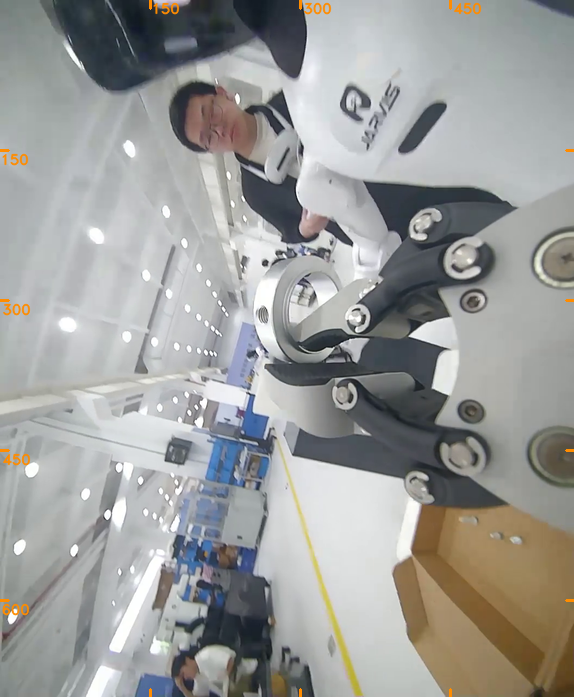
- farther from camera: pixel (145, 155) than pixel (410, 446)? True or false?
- true
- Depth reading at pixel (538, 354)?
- 0.049 m, roughly.
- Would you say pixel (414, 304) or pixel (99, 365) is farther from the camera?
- pixel (99, 365)
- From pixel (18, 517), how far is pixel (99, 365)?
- ~3.640 m
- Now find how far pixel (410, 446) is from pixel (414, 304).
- Approximately 0.042 m.
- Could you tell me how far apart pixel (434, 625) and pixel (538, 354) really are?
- About 0.838 m.
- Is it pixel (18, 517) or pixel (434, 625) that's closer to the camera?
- Pixel (434, 625), I think.
